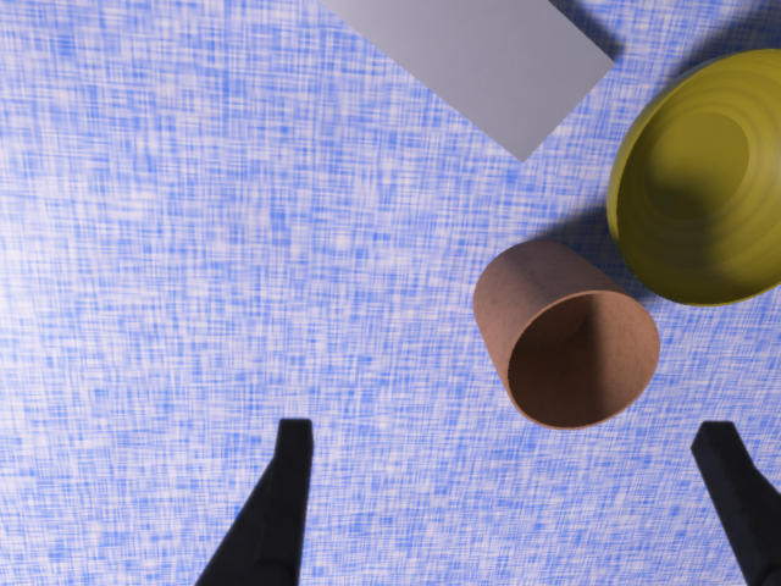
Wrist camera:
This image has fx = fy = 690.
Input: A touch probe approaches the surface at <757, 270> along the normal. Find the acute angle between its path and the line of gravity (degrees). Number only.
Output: 65
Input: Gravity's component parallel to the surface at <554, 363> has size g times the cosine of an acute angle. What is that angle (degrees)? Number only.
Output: 4
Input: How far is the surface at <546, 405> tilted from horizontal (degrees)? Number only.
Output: 88
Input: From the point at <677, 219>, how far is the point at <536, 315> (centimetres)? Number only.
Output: 10
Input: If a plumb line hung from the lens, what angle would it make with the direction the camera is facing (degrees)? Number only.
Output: 26
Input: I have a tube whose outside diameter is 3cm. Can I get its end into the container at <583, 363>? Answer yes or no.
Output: Yes.
